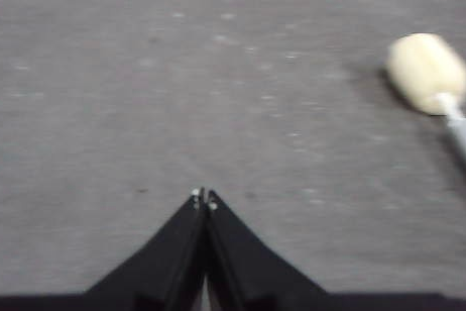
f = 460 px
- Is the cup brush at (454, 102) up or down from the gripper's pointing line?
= down
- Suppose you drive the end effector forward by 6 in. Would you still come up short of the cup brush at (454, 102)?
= yes
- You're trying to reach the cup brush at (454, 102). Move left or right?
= right
